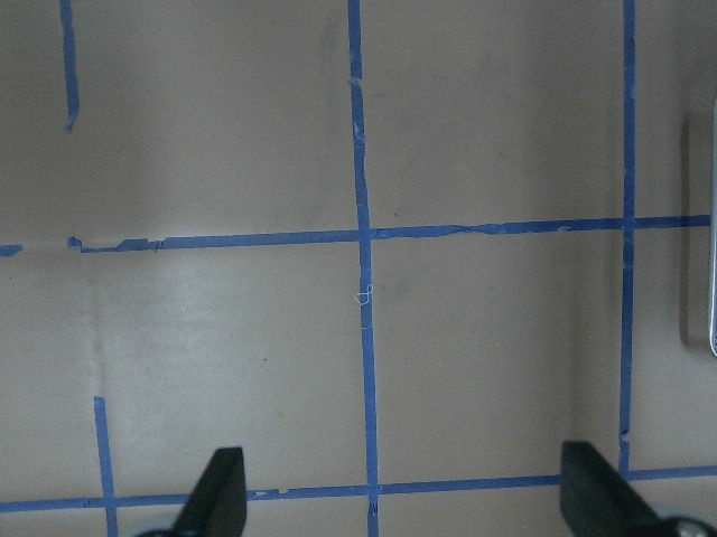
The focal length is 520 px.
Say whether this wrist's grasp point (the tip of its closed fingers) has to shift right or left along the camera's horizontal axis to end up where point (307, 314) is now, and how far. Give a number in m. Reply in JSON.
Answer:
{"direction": "left", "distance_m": 0.063}

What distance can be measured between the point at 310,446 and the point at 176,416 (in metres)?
0.126

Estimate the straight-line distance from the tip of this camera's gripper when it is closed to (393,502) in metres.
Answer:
0.369

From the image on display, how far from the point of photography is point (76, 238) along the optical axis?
1.490 feet

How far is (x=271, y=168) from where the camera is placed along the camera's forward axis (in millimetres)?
452

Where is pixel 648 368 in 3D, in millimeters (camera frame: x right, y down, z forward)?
(264, 96, 481)

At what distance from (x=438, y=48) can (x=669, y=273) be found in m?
0.290

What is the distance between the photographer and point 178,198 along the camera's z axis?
1.486ft

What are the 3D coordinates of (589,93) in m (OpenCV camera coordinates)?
(0.196, -0.151, 0.451)

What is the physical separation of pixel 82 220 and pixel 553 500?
0.504 m

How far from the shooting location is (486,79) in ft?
1.470

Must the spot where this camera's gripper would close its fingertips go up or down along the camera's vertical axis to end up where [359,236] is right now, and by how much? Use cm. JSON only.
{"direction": "up", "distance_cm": 8.6}

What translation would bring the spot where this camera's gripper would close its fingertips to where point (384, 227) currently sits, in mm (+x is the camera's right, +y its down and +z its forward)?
(7, -94, 301)

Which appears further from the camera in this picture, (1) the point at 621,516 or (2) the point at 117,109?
(2) the point at 117,109

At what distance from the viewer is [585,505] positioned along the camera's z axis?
0.130m

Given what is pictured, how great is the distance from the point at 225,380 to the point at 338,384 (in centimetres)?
10.3

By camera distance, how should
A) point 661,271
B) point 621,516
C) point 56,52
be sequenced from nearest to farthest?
1. point 621,516
2. point 56,52
3. point 661,271

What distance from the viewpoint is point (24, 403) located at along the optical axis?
46.9cm

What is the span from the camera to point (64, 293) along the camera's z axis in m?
0.459

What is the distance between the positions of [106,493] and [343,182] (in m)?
0.363

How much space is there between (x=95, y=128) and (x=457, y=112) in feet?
1.026

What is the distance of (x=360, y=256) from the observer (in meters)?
0.463

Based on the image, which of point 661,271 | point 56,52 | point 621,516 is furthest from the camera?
point 661,271

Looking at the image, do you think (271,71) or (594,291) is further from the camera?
(594,291)

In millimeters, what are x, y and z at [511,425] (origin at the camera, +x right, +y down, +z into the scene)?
(137, 150, 484)

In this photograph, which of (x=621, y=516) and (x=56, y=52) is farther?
(x=56, y=52)

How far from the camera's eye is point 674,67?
1.477 feet
